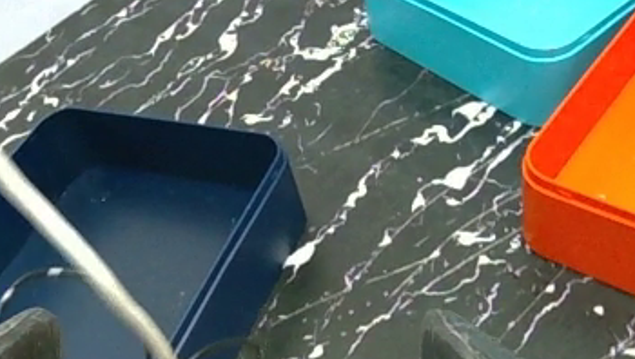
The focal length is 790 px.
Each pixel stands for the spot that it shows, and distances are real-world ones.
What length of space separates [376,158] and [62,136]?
0.213 meters

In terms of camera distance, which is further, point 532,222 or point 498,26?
point 498,26

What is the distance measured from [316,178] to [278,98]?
3.56 inches

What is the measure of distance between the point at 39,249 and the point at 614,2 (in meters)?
0.433

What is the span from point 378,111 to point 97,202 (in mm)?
203

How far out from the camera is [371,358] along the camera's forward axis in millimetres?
411

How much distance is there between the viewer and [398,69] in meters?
0.574

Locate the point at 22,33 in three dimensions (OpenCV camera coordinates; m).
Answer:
(-0.274, -0.135, 0.726)

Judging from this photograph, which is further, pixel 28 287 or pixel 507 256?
pixel 28 287

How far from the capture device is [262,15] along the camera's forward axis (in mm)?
658

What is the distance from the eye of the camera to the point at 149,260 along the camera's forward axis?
1.601ft

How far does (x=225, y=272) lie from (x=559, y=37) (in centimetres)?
30.0

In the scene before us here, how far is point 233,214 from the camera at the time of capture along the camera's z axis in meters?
0.500

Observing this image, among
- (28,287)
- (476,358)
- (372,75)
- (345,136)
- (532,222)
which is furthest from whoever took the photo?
(372,75)

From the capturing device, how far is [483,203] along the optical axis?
471 millimetres

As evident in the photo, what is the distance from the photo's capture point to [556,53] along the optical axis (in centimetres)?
46.7

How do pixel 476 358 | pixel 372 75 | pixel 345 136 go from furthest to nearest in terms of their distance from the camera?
pixel 372 75, pixel 345 136, pixel 476 358

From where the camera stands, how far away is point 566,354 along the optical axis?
15.38 inches

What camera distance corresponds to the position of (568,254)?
41.9cm

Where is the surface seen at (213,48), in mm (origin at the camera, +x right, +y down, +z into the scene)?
(-85, -105, 642)

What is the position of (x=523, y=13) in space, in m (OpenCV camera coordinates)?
(0.147, -0.118, 0.585)

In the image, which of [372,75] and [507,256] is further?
[372,75]

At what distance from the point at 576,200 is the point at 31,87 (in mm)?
461
